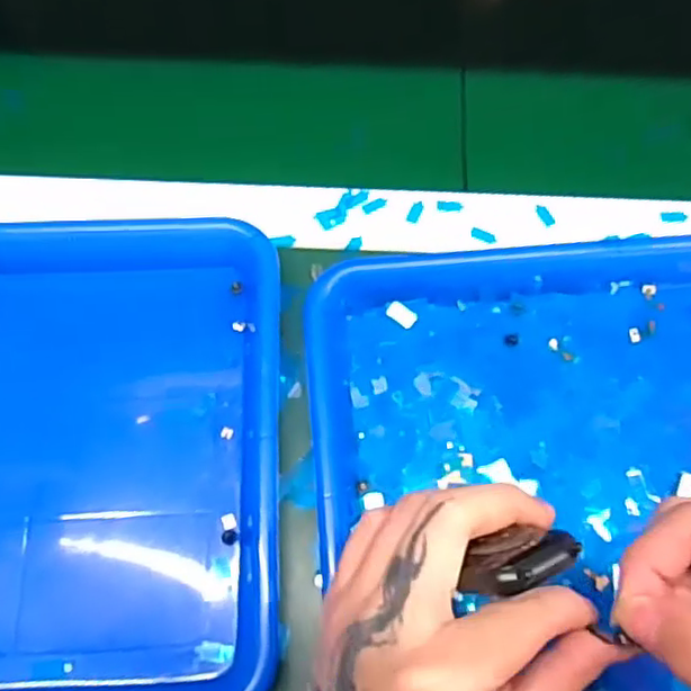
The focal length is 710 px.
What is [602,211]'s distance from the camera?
421 millimetres

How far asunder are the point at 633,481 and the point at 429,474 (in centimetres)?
10.4

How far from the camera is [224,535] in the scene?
347mm

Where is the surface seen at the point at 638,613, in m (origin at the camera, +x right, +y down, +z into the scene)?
(0.095, 0.087, 0.224)

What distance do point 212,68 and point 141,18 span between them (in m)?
0.863

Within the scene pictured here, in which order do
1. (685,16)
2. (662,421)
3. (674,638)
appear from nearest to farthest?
(674,638), (662,421), (685,16)

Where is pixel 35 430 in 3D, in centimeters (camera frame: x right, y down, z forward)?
(-16.1, 4.5, 37.8)

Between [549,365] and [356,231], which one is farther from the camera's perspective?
[356,231]

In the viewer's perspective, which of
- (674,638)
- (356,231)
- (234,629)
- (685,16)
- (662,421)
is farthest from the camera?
(685,16)

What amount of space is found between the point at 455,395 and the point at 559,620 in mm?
159

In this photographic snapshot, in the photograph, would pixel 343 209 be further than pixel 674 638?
Yes

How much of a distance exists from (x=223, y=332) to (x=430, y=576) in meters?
0.214

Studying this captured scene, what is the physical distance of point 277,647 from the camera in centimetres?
31.2

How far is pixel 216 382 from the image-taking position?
380mm

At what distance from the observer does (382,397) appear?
0.372 m

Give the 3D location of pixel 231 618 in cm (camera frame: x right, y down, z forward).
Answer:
(-5.3, 12.9, 33.4)

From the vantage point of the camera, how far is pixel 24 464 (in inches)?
14.56

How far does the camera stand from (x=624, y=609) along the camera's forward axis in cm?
22.9

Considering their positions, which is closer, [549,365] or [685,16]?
[549,365]

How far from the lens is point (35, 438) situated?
1.235ft

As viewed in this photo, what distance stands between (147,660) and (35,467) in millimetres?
114

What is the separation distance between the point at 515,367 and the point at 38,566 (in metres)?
0.259

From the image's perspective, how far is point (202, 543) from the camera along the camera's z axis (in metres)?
0.348
